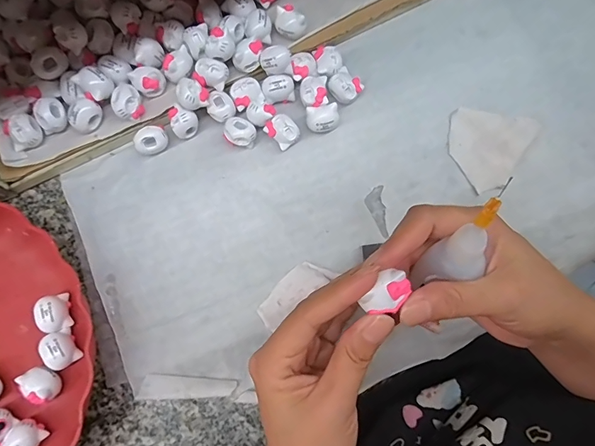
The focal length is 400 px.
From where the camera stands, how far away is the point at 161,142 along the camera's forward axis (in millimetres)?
312

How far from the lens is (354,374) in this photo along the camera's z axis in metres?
0.19

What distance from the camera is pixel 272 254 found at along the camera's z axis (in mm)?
302

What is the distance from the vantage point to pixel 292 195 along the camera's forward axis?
0.31 meters

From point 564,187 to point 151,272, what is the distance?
1.083 feet

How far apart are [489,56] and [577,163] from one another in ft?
0.38

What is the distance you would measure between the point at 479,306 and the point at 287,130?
18.9 centimetres

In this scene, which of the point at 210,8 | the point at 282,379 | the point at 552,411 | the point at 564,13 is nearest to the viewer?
the point at 282,379

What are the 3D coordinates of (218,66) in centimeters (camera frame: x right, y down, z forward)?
(-6.0, -12.0, 30.4)

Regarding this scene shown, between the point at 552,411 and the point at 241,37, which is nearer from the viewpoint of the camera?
the point at 552,411

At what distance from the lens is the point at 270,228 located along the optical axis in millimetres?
307

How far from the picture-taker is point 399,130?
32.6 centimetres

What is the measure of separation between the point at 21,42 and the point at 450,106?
1.088 ft

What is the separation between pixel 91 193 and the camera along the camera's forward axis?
12.32 inches

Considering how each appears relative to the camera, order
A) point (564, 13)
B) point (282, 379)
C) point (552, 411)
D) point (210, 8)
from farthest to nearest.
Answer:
point (564, 13) > point (210, 8) > point (552, 411) > point (282, 379)

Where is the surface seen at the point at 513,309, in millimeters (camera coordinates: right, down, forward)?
(103, 42, 191)

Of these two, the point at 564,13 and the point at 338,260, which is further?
the point at 564,13

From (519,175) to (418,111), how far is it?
95 mm

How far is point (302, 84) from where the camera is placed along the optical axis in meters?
0.32

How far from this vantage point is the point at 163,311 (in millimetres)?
296

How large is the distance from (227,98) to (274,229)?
11.1 centimetres

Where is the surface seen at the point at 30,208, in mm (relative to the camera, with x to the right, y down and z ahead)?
(-212, -12, 317)

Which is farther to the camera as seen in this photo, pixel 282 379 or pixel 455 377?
pixel 455 377
